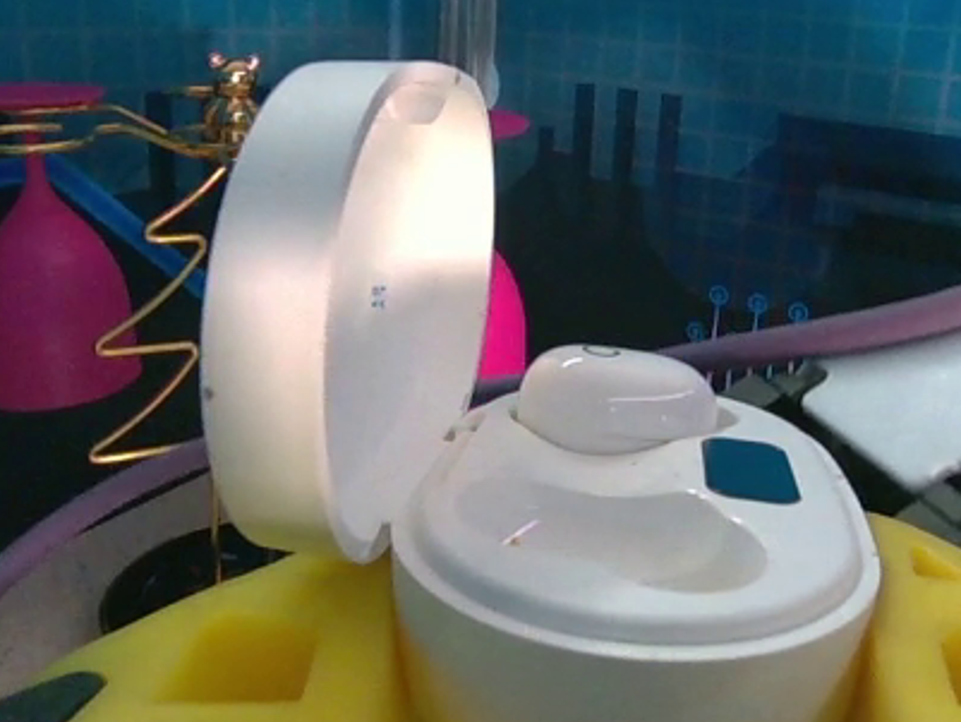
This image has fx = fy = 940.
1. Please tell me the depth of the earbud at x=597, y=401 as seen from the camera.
0.085 m.
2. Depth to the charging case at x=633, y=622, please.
0.061 m.
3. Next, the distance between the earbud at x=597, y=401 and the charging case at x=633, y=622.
0.026 m.
